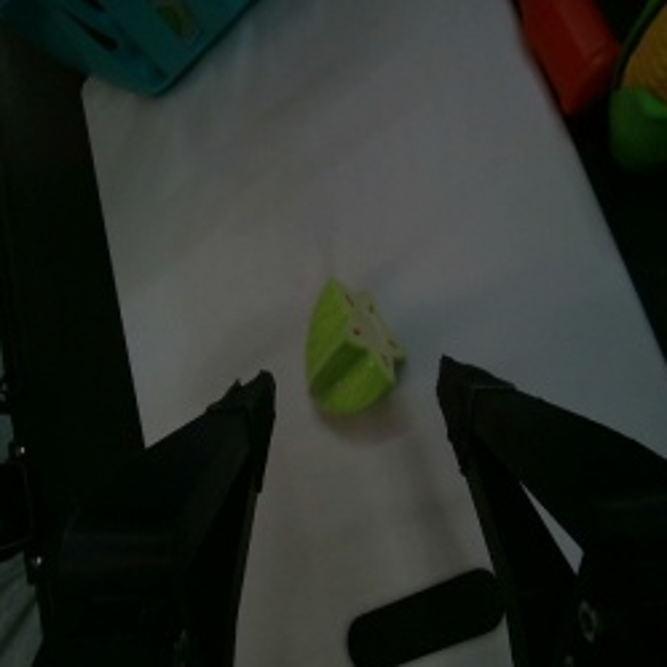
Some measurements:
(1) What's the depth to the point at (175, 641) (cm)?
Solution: 7.1 cm
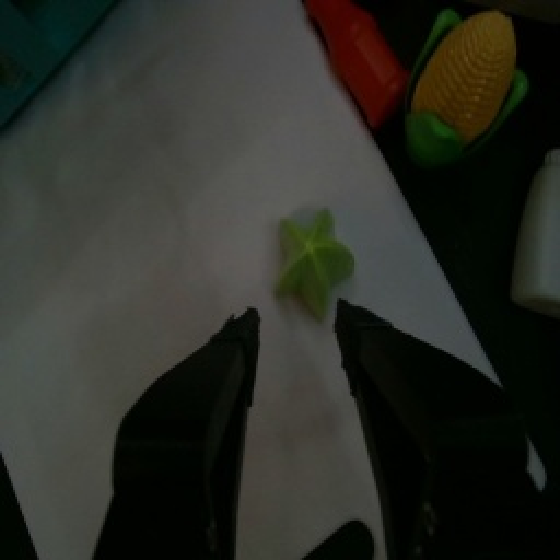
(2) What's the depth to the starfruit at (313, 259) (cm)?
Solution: 17.8 cm
